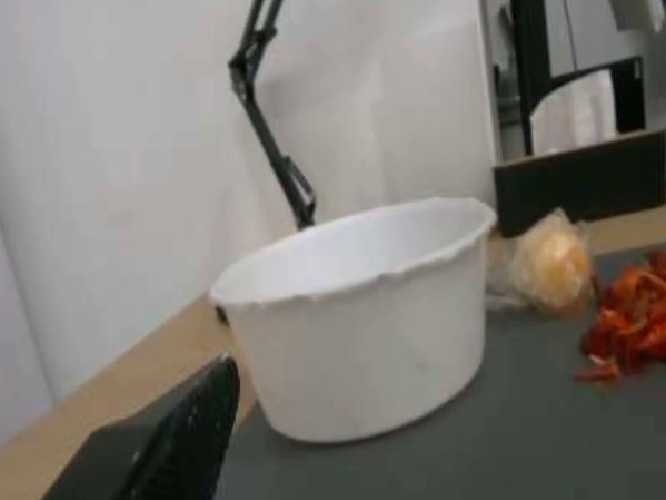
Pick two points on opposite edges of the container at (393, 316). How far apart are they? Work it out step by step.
True span ~ 16.9 cm
Opposite edges: (246, 359), (484, 290)
Span in the image = sqrt((484 - 246)**2 + (359 - 290)**2) = 248 px
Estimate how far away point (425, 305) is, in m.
0.347
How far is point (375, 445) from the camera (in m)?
0.356
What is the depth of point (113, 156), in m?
0.919
